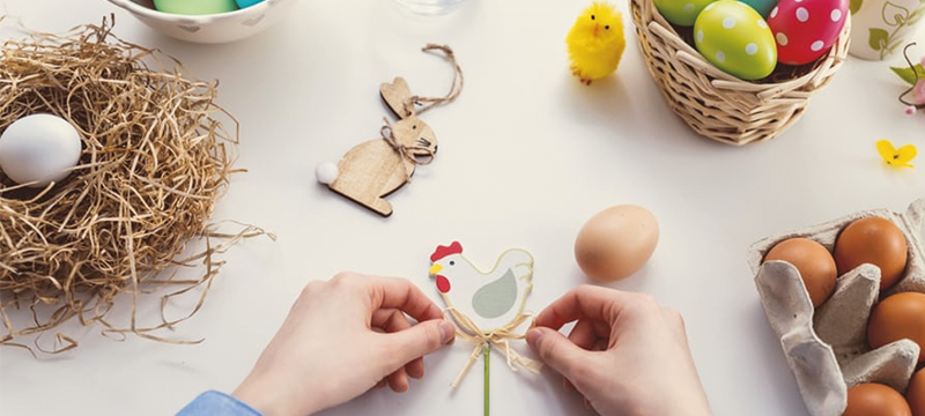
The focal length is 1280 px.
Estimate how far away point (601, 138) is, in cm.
85.5
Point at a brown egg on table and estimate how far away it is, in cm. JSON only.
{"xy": [616, 242], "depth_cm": 77.0}
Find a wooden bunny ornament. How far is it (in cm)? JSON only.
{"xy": [391, 148], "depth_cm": 84.3}
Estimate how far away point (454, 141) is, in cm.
85.1
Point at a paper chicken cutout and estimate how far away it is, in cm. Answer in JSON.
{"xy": [486, 304], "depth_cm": 79.0}
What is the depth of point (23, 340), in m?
0.77
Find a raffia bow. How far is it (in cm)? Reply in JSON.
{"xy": [491, 340], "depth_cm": 77.4}
